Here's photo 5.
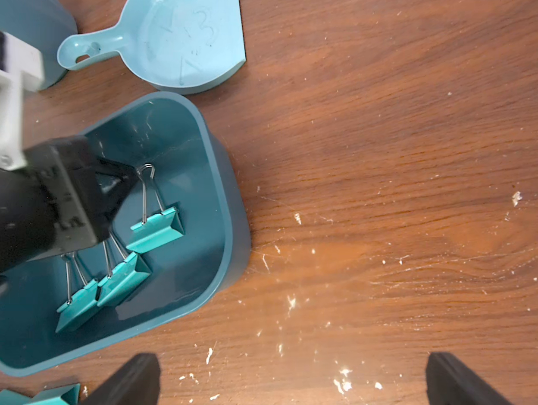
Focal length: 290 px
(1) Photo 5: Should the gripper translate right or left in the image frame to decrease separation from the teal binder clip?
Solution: left
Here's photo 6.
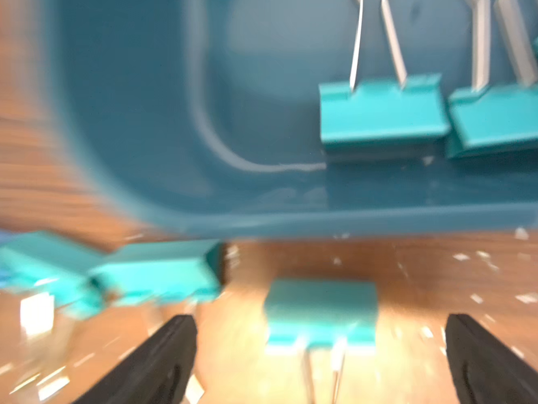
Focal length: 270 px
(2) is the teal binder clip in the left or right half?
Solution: right
